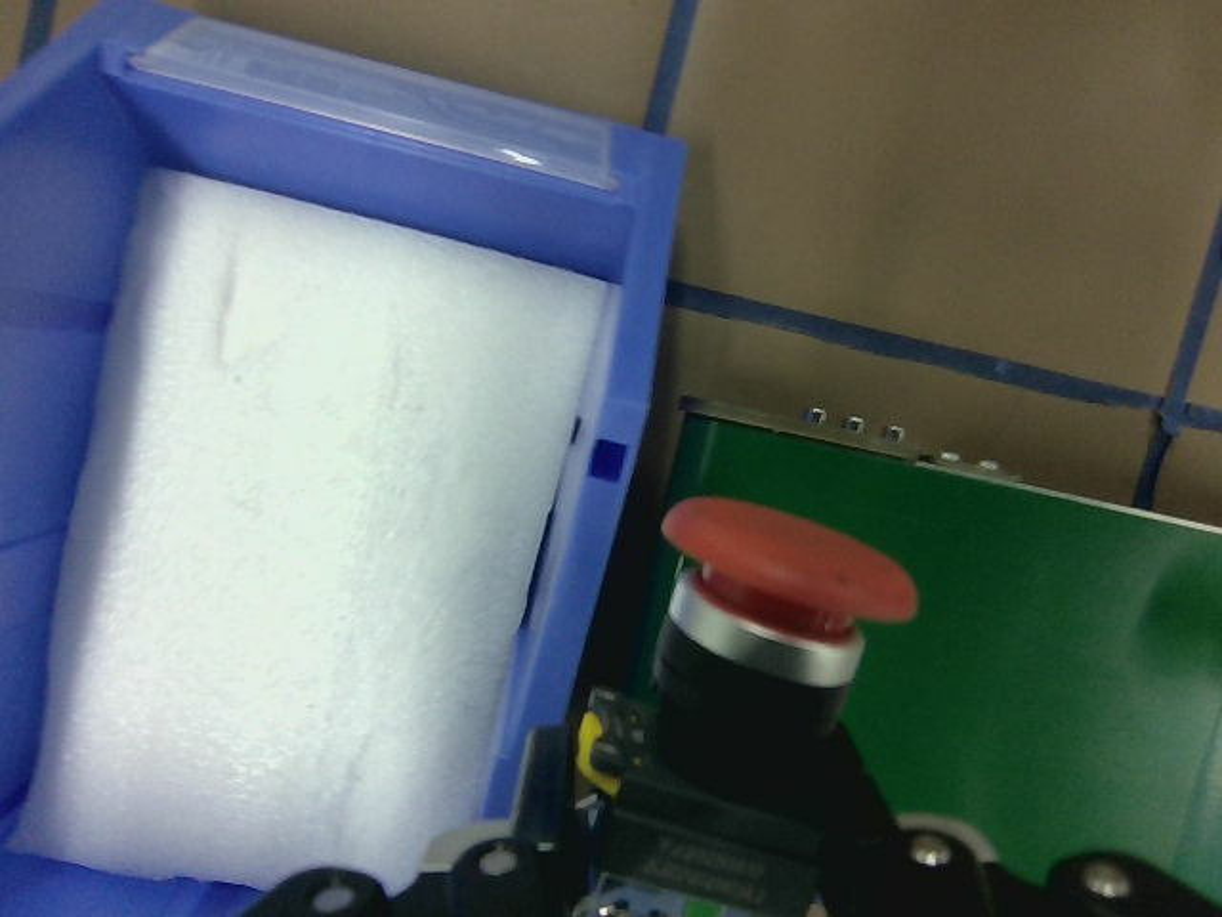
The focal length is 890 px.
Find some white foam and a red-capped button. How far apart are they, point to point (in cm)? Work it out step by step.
White foam: at (337, 402), depth ≈ 32.6 cm
Red-capped button: at (783, 572), depth ≈ 13.9 cm
Offset across the image ≈ 13.5 cm
Depth offset = 32.6 - 13.9 = 18.7 cm
Total distance = √(offset across the image² + depth offset²) = √(13.5² + 18.7²) = 23.1 cm
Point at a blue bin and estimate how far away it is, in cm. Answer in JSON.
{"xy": [149, 86], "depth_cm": 28.2}
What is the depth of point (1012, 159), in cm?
36.7
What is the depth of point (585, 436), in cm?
26.8
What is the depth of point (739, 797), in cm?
13.1
